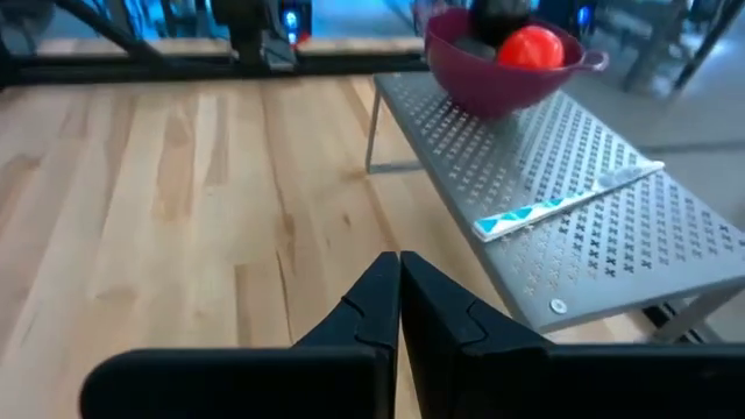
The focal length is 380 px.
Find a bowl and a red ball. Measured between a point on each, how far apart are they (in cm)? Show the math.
Bowl: pixel (495, 84), depth ~ 32.8 cm
Red ball: pixel (530, 47), depth ~ 32.1 cm
Gap across the image ~ 4.1 cm
Depth gap = 32.8 - 32.1 = 0.7 cm
Straight-line distance = sqrt(gap across the image**2 + depth gap**2) = sqrt(4.1**2 + 0.7**2) = 4.2 cm
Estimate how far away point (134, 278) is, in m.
0.366
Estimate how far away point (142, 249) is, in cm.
39.2
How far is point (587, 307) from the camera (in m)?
0.233
